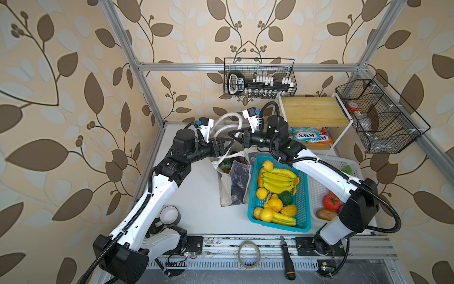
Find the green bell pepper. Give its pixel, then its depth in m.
(286, 196), 0.833 m
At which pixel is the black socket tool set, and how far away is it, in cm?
(261, 87), 84.9 cm
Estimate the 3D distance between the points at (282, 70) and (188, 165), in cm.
72.2
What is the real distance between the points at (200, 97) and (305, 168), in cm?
79.6
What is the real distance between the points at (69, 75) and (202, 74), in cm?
56.8
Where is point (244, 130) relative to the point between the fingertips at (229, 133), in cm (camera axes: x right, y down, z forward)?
5.8, -0.8, -5.3
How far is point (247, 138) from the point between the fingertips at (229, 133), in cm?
10.3
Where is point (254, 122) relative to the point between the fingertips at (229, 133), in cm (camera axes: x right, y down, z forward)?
9.5, -4.0, -5.5
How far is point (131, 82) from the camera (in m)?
0.94
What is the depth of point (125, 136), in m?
0.87
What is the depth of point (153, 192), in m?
0.46
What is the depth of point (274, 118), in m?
0.59
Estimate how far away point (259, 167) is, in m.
0.96
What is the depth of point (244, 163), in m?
0.70
